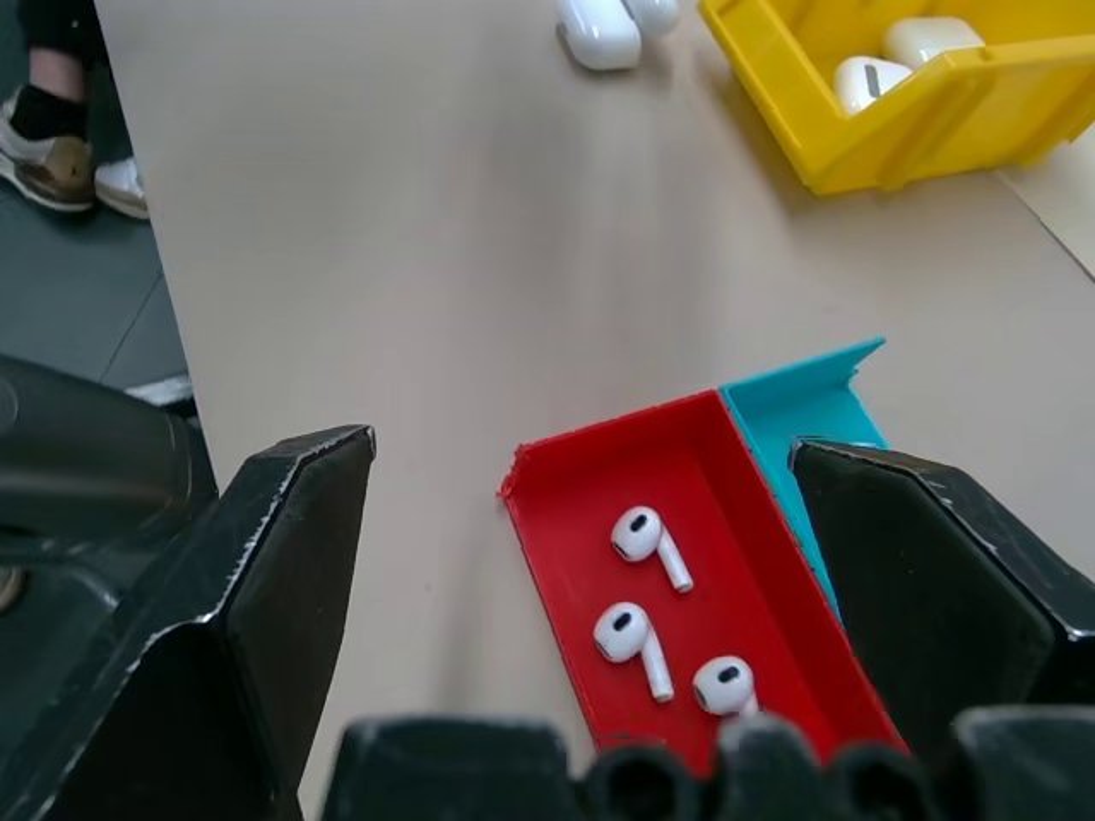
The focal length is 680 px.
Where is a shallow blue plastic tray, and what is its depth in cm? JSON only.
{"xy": [799, 401], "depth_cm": 25.5}
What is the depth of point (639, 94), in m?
0.327
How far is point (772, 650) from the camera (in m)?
0.212
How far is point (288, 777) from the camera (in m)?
0.066
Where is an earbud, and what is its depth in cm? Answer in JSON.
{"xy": [640, 534], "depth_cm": 21.5}
